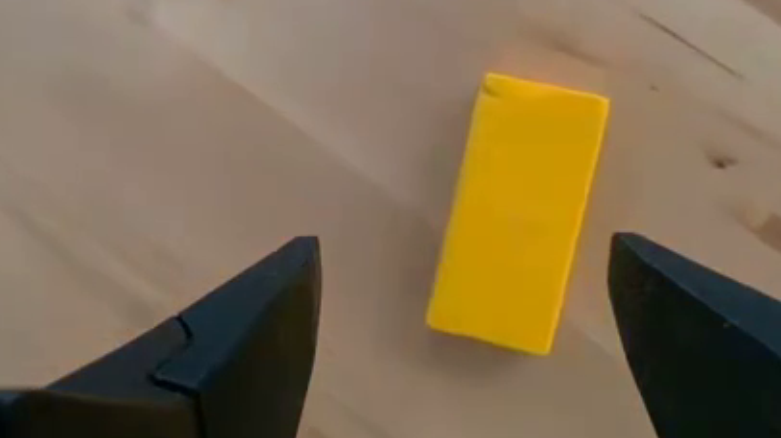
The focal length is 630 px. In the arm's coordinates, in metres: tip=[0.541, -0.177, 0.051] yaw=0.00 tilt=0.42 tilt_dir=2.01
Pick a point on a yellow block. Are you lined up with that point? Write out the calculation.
Yellow block: at (539, 121)
Going straight down, the gripper lands at: (487, 236)
Offset right in the image ≈ 0.011 m
Offset up in the image ≈ 0.027 m
Image right, in the arm's axes = (cos(yaw), sin(yaw)) = (cos(0.00), sin(0.00)) = (1.000, 0.000)
Image up, in the arm's axes = (-sin(yaw), cos(yaw)) = (0.000, 1.000)
Move = offset right × image right + offset up × image up = 0.011 × (1.000, 0.000) + 0.027 × (0.000, 1.000) = (0.011, 0.027) m
New position = tip + move = (0.541, -0.177) + (0.011, 0.027) = (0.552, -0.150) m
Length of the move = √(0.011² + 0.027²) = 0.029 m
Lined up (within 0.02 m)? 0.029 ≥ 0.02, so no
